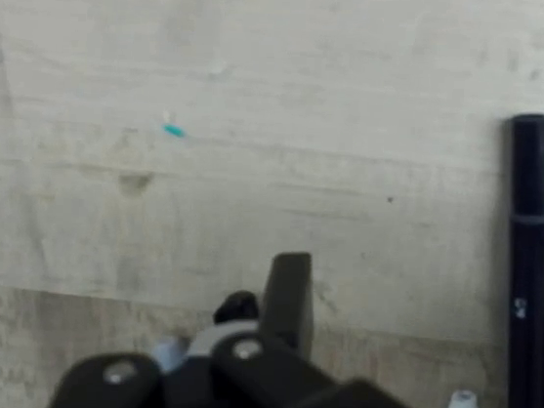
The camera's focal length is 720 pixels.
Operator: What's the depth to point 193,195?
Robot: about 7.2 in
Operator: I'm wondering how far point 365,201 is from point 281,79.
Robot: about 1.4 in
Operator: Along the viewing direction, how far away is point 365,201?
Robot: about 6.9 in
Operator: How far is point 475,26 from me, looking through this camera?
Robot: about 6.2 in
Operator: Point 492,406: less than 10 in from camera?
Robot: yep
Operator: Given 10 in, is point 491,238 nearer the camera than that?
Robot: yep
